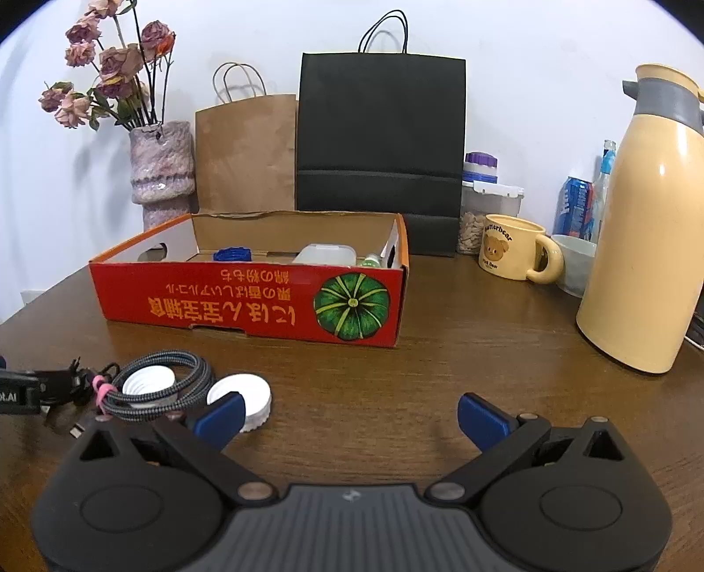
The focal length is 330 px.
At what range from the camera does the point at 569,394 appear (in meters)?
0.218

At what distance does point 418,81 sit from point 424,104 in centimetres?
3.9

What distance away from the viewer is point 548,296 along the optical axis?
0.386 meters

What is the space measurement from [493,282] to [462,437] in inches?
11.40

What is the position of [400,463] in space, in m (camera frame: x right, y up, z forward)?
(0.027, -0.083, 0.172)

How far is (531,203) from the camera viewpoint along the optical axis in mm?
564

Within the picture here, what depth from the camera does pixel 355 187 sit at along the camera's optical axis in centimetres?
47.3

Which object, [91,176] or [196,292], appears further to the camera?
[91,176]

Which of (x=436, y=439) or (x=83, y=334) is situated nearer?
(x=436, y=439)

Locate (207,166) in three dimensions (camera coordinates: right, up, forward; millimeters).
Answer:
(-275, 283, 523)

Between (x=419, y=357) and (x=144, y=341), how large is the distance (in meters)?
0.257

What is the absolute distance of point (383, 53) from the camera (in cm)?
37.5

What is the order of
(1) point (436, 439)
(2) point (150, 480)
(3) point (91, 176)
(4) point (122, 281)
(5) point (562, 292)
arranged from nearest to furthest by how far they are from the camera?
(2) point (150, 480) < (1) point (436, 439) < (4) point (122, 281) < (5) point (562, 292) < (3) point (91, 176)

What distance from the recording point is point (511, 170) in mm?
537

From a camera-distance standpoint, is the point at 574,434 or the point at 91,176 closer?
the point at 574,434

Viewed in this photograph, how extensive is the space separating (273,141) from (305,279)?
37.8cm

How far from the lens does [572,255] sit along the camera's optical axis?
363 mm

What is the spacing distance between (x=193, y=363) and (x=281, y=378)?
0.232 feet

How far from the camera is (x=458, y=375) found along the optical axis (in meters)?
0.244

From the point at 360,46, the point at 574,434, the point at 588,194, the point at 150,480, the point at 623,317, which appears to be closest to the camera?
the point at 150,480

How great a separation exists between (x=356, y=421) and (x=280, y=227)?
1.137 ft

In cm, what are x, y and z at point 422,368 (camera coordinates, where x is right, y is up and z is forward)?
(5.4, -4.0, 25.2)

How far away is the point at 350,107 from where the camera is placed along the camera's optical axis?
0.418 m
